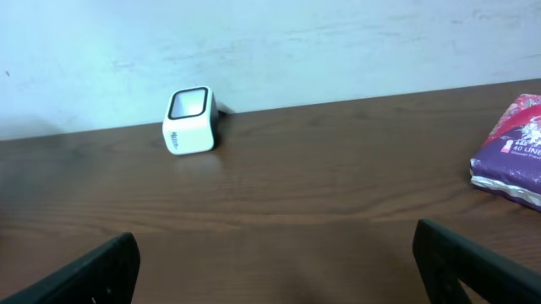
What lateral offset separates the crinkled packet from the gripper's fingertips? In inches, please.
9.6 in right
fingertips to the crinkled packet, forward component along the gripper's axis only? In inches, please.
7.1 in
